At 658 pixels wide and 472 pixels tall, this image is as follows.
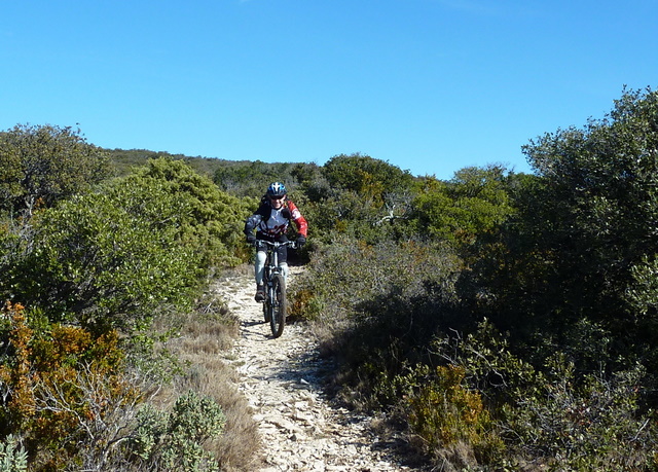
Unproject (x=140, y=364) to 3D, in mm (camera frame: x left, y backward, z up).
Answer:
(1762, -4938, -1200)

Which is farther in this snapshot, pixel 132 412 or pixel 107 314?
pixel 107 314

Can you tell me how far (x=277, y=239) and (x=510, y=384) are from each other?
4687 millimetres

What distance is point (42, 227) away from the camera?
5180 millimetres

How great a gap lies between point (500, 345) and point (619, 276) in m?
1.30

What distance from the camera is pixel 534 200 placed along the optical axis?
231 inches

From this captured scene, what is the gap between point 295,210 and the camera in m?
8.40

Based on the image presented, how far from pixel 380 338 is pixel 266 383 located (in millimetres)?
1562

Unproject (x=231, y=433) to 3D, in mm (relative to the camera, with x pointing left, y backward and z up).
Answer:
(851, -4633, -1730)

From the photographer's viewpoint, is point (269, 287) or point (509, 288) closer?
point (509, 288)

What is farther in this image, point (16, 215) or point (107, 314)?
point (16, 215)

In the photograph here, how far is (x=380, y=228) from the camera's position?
15.4 m

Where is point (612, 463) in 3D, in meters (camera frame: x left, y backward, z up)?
(-2.04, -3.80, -1.63)

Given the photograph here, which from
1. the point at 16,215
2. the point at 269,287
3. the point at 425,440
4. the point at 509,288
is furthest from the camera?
the point at 16,215

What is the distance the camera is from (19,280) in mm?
4828

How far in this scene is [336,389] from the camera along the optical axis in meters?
6.33

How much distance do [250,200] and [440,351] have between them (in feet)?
34.6

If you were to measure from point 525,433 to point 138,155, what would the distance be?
56608 millimetres

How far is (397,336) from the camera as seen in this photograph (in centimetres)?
665

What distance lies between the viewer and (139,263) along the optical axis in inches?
192

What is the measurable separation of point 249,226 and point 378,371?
325cm

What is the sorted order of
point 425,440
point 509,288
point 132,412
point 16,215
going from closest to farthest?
point 132,412
point 425,440
point 509,288
point 16,215

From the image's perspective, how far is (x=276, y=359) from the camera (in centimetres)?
774
